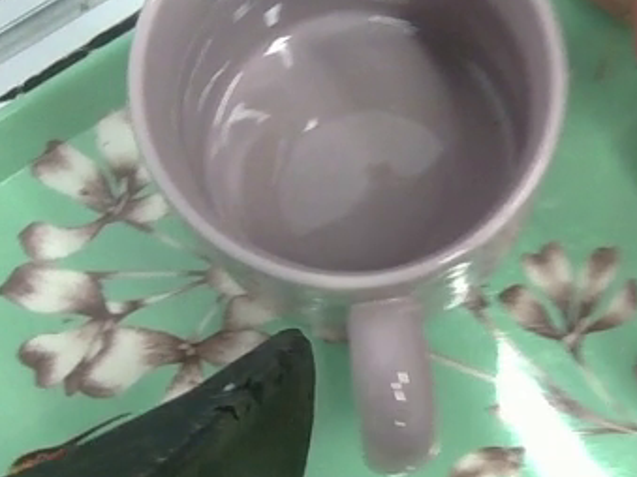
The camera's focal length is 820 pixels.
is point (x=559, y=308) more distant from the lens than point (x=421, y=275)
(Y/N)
Y
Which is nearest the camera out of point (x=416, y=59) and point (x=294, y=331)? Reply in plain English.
Measured from the camera, the closer of point (x=416, y=59) and point (x=294, y=331) is point (x=294, y=331).
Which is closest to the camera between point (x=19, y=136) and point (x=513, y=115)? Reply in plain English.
Comparing point (x=19, y=136) with point (x=513, y=115), the nearer to the camera is point (x=513, y=115).
